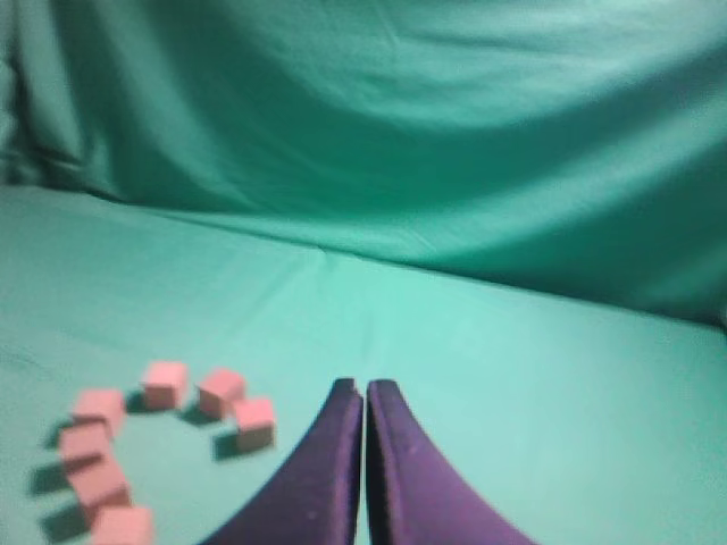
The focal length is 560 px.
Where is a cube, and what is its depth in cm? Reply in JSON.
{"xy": [223, 386], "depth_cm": 48.9}
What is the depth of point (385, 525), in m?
0.077
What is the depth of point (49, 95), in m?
0.896
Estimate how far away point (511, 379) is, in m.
0.556
